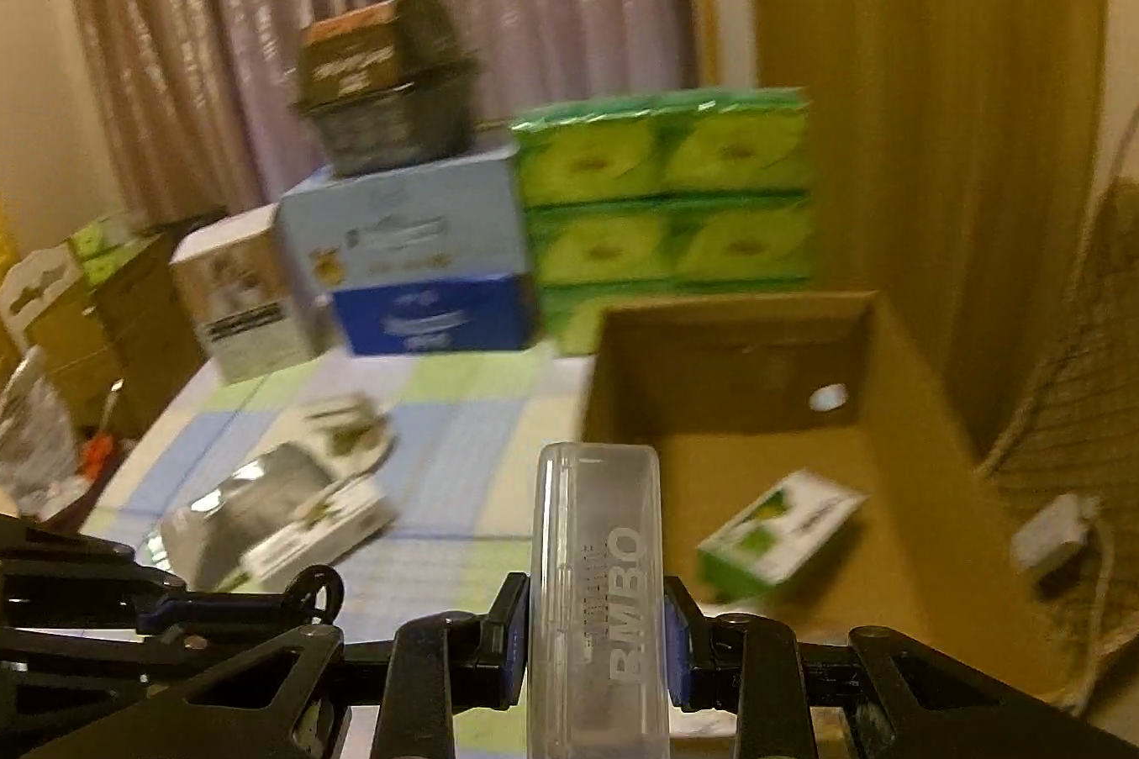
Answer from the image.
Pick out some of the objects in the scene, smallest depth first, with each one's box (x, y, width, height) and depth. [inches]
1. green and white box: [698, 470, 168, 129], 14.2 in
2. small white box: [241, 477, 153, 115], 18.1 in
3. green tissue pack: [512, 88, 298, 120], 18.8 in
4. open cardboard box: [583, 293, 484, 405], 19.1 in
5. black plastic food container: [303, 60, 174, 117], 20.5 in
6. green tissue pack: [526, 195, 288, 92], 21.0 in
7. light blue box: [279, 142, 248, 151], 22.4 in
8. green tissue pack: [538, 282, 135, 74], 23.9 in
9. small white box: [171, 205, 147, 177], 24.8 in
10. dark blue box: [332, 275, 202, 80], 25.0 in

